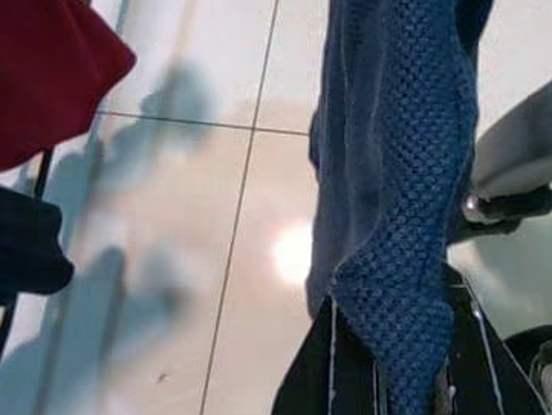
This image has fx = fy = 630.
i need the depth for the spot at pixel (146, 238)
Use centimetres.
96.2 cm
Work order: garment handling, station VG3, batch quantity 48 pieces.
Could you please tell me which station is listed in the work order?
The station listed is VG3.
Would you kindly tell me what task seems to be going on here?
The gripper seems to be handling a piece of fabric.
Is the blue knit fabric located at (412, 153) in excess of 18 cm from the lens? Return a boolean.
false
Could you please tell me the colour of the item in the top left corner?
It is dark red.
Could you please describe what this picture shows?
A blue textured piece of fabric hangs at the black jaws of a gripper above a shiny, light tiled floor, with a dark red item at the upper left and a grey rounded object at the right.
